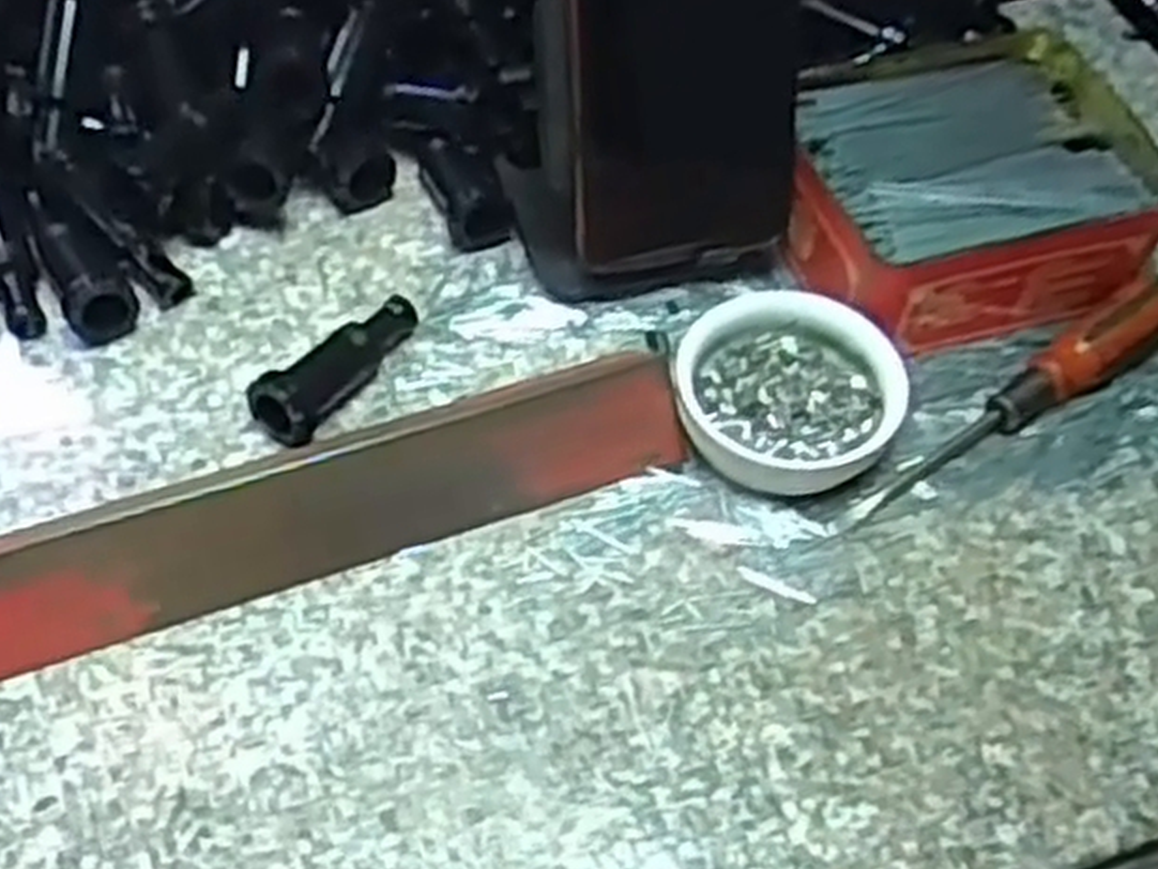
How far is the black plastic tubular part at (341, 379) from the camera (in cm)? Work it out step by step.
Endpoints: (262, 431), (402, 297)
True size: about 6.4 cm
Apparent size = sqrt((402 - 262)^2 + (431 - 297)^2) = 194 px
Focal length: about 1400 px
Depth = focal length * true size / apparent size = 1400 * 6.4 / 194 = 46.2 cm
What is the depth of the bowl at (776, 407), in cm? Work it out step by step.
Endpoints: (672, 393), (910, 393)
True size: about 7.8 cm
Apparent size = 910 - 672 = 238 px
Depth = focal length * true size / apparent size = 1400 * 7.8 / 238 = 45.9 cm
